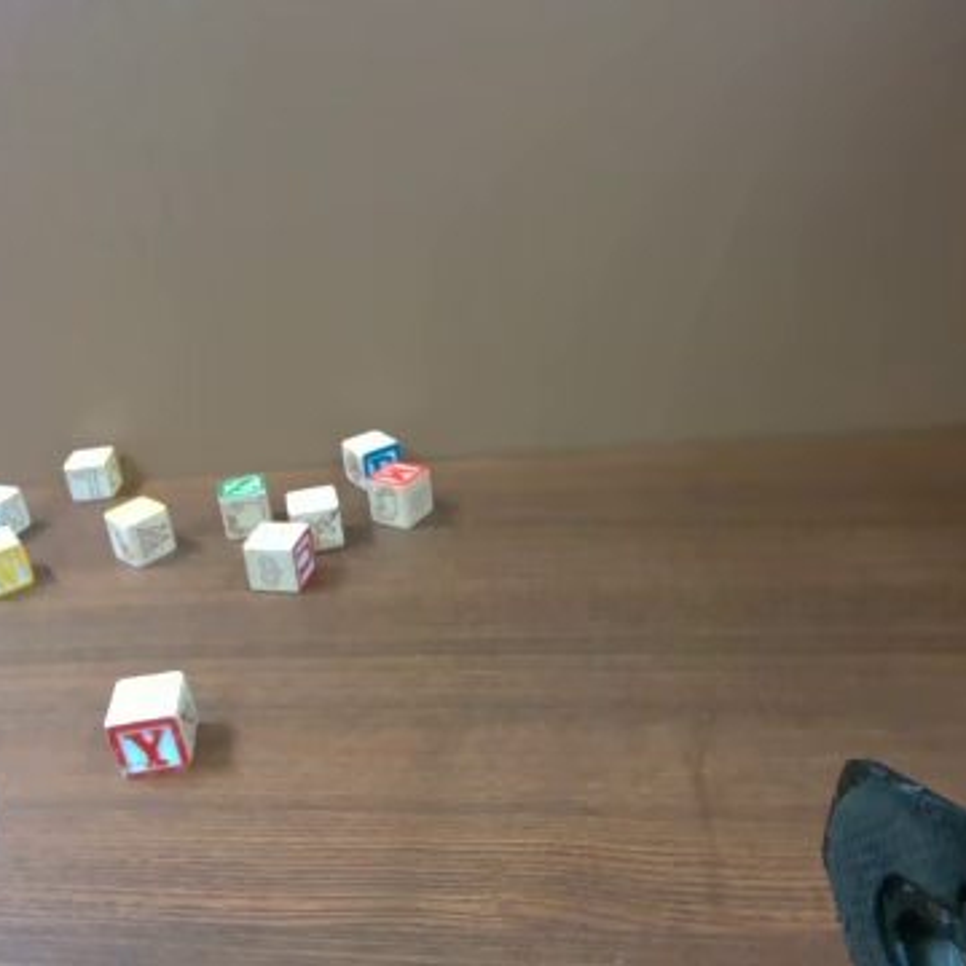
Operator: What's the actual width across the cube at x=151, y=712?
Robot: 3.6 centimetres
